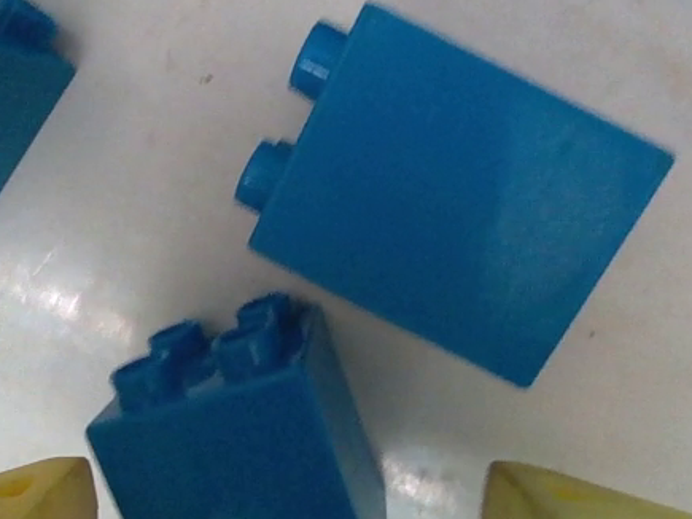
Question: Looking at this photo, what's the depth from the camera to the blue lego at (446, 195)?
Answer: 0.071 m

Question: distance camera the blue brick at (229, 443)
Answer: 0.081 m

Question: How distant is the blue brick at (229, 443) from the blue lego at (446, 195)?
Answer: 0.042 m

